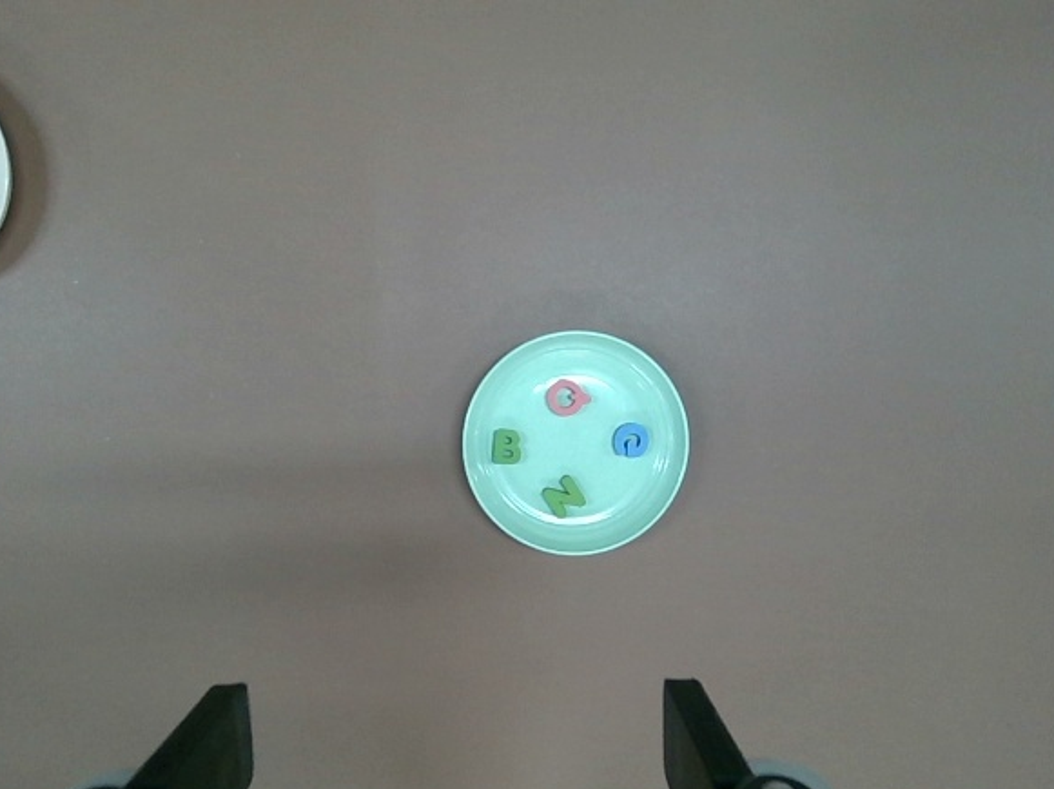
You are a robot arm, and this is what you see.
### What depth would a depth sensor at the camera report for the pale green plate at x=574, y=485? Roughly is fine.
64 centimetres

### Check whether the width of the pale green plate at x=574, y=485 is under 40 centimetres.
yes

